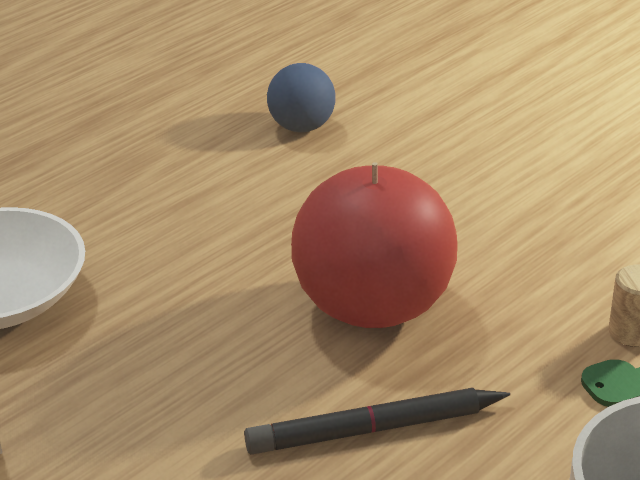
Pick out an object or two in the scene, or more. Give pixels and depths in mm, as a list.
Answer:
- marker (368, 419): 597 mm

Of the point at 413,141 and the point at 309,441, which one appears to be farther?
the point at 413,141

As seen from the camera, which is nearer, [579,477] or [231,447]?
[579,477]

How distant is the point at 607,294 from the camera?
2.231 ft

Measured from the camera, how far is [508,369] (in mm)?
637

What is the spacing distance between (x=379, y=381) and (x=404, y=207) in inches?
3.16

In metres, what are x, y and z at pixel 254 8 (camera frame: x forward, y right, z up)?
(0.937, -0.044, 0.157)

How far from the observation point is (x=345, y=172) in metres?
0.648

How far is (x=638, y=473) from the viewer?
516 mm

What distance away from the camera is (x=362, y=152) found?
0.789m

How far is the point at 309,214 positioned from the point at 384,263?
4.4cm

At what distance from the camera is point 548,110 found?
2.700 ft

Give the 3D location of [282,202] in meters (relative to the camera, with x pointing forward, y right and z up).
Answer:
(0.749, -0.020, 0.020)

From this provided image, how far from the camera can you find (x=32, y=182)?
2.523 ft

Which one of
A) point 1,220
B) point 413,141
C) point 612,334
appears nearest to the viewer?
point 612,334

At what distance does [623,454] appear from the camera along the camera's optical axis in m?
0.507

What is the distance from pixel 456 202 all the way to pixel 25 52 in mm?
317

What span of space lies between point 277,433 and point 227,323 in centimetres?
9.1
